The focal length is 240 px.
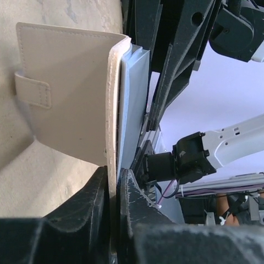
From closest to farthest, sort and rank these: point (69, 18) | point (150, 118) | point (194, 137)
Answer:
point (150, 118) < point (69, 18) < point (194, 137)

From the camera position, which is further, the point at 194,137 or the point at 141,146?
the point at 141,146

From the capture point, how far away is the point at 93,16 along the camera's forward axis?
0.431 m

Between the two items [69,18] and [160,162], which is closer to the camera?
[69,18]

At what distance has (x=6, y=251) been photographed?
0.030m

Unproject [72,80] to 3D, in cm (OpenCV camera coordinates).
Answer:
(-4.3, -3.7, 17.0)

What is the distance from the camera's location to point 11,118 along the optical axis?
0.657 feet

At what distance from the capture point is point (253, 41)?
27.1 centimetres

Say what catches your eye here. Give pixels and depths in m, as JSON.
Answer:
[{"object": "card holder", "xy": [67, 93], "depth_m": 0.178}]

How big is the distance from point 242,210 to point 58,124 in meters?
0.919

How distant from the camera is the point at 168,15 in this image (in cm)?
16.7

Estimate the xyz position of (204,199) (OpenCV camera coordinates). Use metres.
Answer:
(0.268, 0.250, 0.883)

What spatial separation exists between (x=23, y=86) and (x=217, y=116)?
67.1 centimetres

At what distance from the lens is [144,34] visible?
16.5 centimetres

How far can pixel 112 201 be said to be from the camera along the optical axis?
9.3 centimetres

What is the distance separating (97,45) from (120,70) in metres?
0.059

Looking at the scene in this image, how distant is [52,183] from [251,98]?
66.3 centimetres

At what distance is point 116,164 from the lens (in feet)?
0.354
